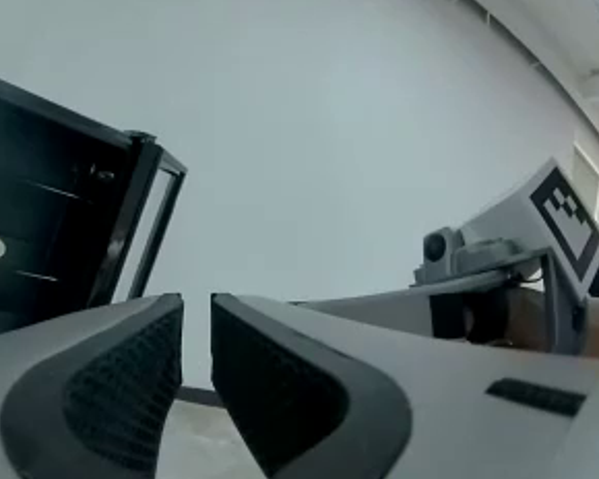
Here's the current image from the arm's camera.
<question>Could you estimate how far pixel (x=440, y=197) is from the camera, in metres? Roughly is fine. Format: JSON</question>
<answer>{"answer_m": 2.0}</answer>
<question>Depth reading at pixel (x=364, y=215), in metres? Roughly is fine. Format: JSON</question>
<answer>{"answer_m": 1.7}</answer>
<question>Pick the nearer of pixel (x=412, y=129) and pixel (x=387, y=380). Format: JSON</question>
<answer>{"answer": "pixel (x=387, y=380)"}</answer>
